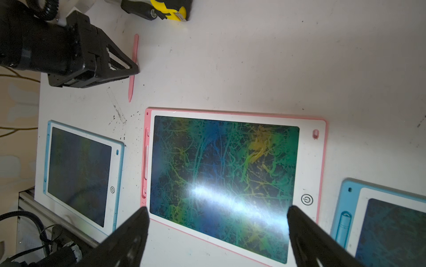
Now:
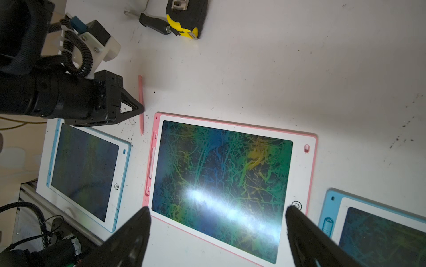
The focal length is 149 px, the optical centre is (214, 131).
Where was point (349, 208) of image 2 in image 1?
[370, 200]
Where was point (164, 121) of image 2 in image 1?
[156, 117]
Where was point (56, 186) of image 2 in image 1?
[53, 192]
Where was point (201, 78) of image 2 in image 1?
[193, 65]
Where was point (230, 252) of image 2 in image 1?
[236, 254]
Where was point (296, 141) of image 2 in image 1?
[303, 127]
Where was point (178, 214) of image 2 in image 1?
[178, 215]
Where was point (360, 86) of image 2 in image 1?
[378, 56]
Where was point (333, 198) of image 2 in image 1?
[350, 189]
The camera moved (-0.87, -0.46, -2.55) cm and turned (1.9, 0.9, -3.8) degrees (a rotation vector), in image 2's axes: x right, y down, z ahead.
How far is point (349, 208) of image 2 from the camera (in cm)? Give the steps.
In image 1: (370, 200)
Lens distortion: small, but non-square pixels can throw off triangulation
Depth by eye ~ 18.8 cm
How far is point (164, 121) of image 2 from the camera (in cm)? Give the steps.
In image 1: (156, 117)
Lens distortion: small
Corrected for the turn = (156, 117) rotated by (-1.9, -0.9, 3.8) degrees = (154, 118)
Parallax in x = 154 - 164 = -10 px
Pixels from centre = 154 - 214 = -60 px
Depth = (focal length * move right - pixels from centre * move ahead) / parallax = (149 * (-0.87) - (-60) * (-2.55)) / (-10) = (-129.63 - 153) / (-10) = -282.63 / (-10) = 28.3 cm
